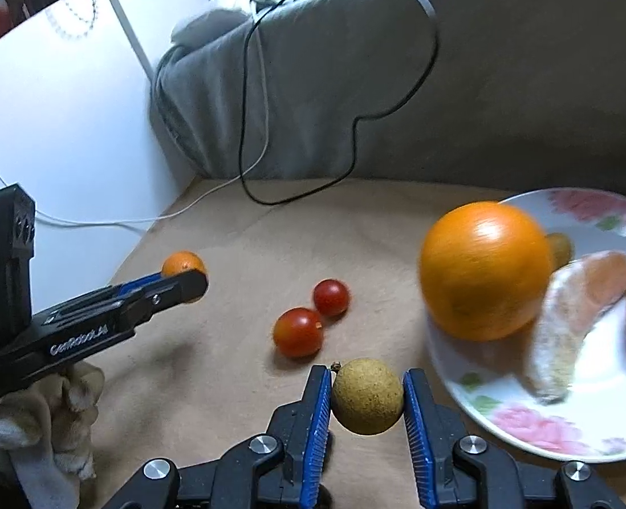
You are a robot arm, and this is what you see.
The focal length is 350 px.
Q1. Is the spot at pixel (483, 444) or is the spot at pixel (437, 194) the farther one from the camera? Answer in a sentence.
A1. Between the spot at pixel (483, 444) and the spot at pixel (437, 194), the one lying at greater depth is the spot at pixel (437, 194).

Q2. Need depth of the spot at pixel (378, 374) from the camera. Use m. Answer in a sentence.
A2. The camera sees the spot at pixel (378, 374) at a depth of 0.106 m.

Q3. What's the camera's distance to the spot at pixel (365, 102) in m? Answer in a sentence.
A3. Looking through the camera, the spot at pixel (365, 102) is about 0.284 m away.

